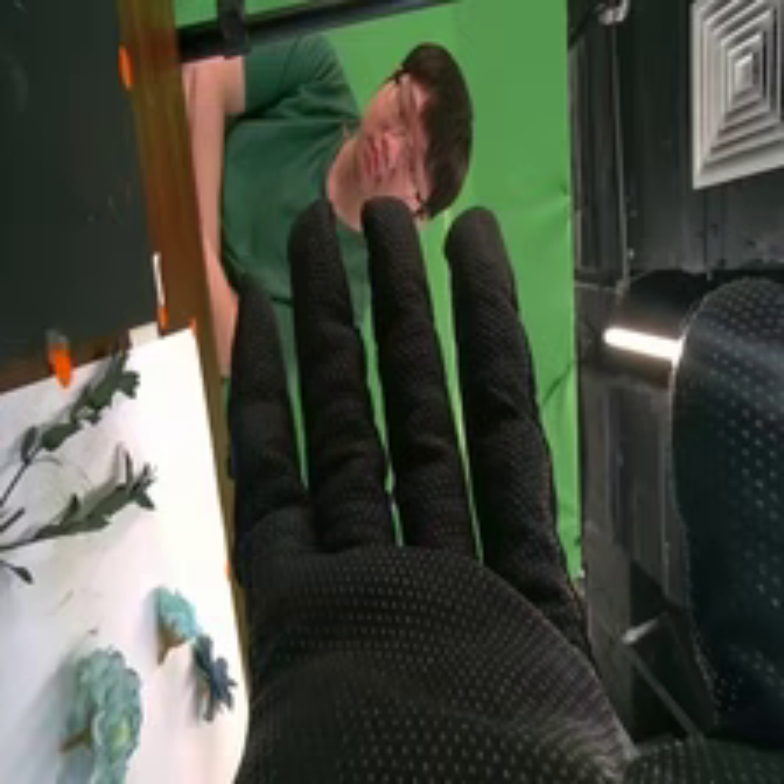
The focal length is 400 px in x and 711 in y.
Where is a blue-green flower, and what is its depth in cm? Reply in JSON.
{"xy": [103, 715], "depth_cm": 19.5}
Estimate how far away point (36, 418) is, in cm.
20.1
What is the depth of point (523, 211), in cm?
151.7
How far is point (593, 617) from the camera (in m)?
3.923
